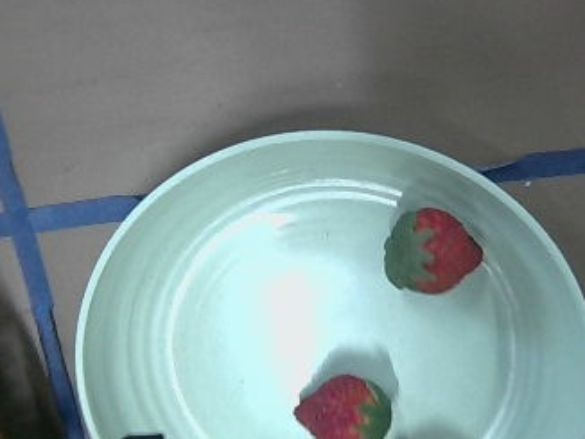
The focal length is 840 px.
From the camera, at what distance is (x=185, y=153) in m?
0.320

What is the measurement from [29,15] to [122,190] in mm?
71

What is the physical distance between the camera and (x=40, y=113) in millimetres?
323

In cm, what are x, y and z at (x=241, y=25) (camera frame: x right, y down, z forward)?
(-1.8, -6.9, 30.3)

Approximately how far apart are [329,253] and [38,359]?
13.2 centimetres

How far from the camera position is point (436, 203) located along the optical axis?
30.4cm

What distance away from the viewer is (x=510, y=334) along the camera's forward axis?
316mm

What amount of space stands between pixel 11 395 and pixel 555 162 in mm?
243

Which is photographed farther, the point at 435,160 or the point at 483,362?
the point at 483,362

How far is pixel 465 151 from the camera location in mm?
305

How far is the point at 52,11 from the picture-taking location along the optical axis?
0.311m

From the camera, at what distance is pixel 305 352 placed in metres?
0.334

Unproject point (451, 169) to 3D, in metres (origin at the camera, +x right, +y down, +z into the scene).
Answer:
(0.054, -0.017, 0.281)

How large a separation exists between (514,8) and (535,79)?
0.086ft

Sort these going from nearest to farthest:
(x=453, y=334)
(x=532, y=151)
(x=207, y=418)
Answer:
(x=532, y=151) → (x=453, y=334) → (x=207, y=418)

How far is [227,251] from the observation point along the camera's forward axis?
12.79 inches

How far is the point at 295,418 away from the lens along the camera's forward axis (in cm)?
34.3

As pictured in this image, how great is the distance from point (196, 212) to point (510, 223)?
0.114m

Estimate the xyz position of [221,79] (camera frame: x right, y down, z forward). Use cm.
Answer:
(-2.5, -5.1, 31.0)

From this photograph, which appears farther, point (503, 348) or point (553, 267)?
point (503, 348)

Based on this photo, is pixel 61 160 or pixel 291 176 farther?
pixel 61 160

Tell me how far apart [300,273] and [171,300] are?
5.2 centimetres

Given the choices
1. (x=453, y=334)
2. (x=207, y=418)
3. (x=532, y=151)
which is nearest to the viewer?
(x=532, y=151)
